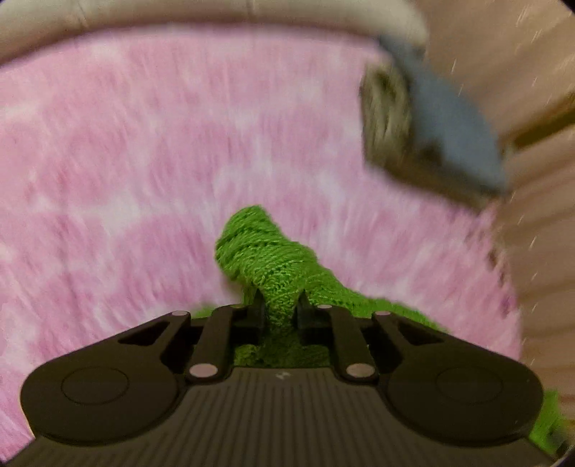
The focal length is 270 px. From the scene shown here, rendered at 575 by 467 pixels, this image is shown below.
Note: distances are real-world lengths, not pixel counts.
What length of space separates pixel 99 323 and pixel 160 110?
235 mm

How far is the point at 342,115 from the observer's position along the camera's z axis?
0.349 m

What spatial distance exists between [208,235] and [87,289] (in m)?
0.132

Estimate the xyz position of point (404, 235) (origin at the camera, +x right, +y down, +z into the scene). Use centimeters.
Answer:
(15.8, 0.2, 32.6)

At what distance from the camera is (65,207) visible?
7.90 inches

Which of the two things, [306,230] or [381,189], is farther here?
[381,189]

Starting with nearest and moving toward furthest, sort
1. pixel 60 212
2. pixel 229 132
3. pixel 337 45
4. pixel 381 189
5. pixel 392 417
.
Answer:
pixel 392 417, pixel 60 212, pixel 229 132, pixel 381 189, pixel 337 45

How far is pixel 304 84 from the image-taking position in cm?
34.3

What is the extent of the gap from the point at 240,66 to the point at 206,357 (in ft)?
1.193

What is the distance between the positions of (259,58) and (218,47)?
0.062 m

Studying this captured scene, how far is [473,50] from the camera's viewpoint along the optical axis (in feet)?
2.400

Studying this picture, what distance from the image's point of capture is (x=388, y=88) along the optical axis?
0.330 metres

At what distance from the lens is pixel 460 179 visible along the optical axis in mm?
344

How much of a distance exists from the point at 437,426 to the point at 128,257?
25.2 centimetres

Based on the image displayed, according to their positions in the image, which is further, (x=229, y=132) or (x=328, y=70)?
(x=328, y=70)

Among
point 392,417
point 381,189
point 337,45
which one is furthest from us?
point 337,45

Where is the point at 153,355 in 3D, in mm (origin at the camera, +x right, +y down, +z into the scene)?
(-36, 34, 63)

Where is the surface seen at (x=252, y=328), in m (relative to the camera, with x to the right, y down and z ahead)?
(-0.011, 0.034, 0.093)

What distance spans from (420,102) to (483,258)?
0.287 meters

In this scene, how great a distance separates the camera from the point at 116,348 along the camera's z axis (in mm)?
63

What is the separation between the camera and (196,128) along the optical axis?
27.2 centimetres

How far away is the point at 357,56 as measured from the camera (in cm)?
40.7

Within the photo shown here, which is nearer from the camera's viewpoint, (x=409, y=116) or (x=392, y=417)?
(x=392, y=417)
